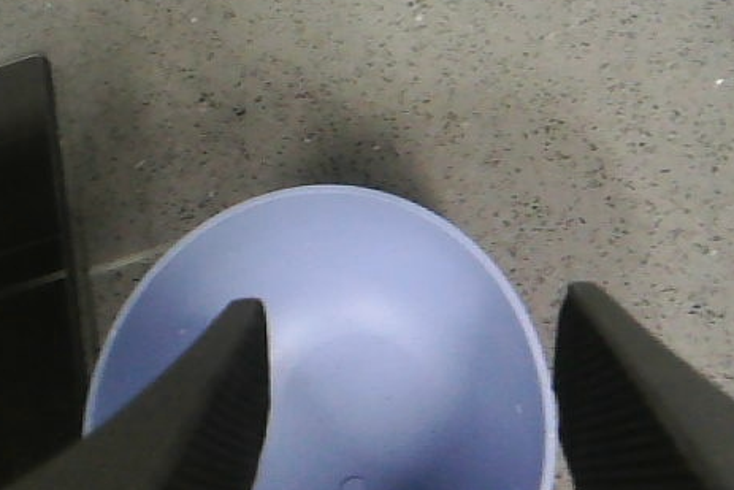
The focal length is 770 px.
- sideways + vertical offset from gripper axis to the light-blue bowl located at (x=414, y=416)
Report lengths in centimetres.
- right 0.1 centimetres; down 13.7 centimetres
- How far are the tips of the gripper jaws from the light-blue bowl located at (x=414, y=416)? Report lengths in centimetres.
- 20.1 centimetres
